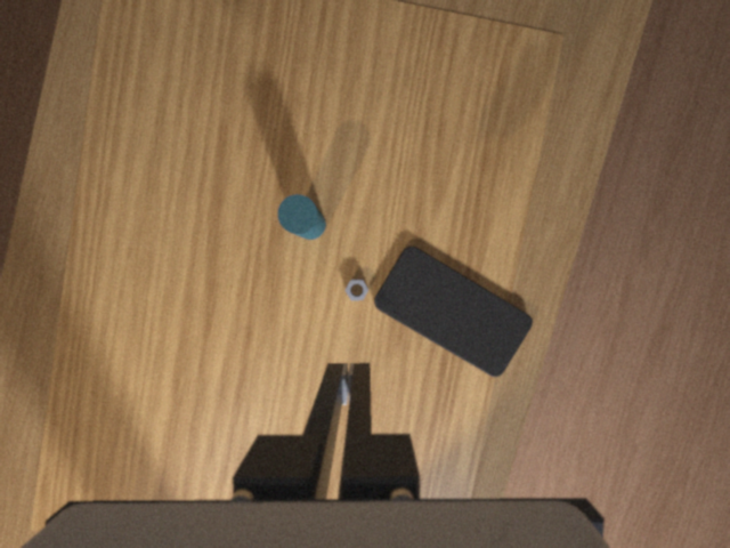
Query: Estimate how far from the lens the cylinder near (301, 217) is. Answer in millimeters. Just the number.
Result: 217
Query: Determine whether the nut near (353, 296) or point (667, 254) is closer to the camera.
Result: nut near (353, 296)
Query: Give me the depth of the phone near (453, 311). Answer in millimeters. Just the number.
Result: 270
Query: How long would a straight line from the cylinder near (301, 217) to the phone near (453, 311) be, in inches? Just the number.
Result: 6.4
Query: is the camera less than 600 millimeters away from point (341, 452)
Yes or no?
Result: Yes.
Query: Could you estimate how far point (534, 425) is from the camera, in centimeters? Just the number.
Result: 114.9
